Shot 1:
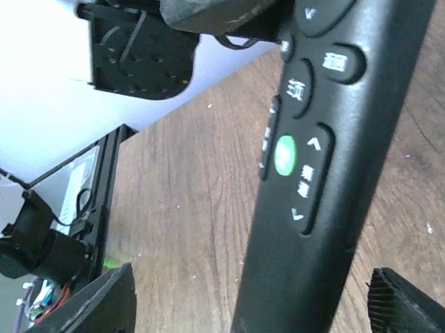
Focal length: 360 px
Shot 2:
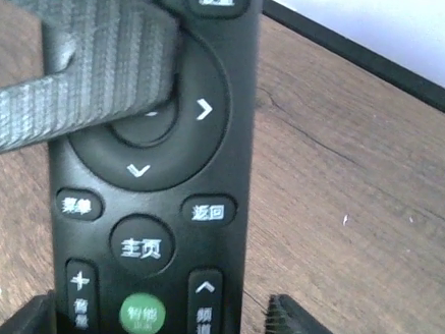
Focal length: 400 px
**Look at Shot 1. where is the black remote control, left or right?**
right

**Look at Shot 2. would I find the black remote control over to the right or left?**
left

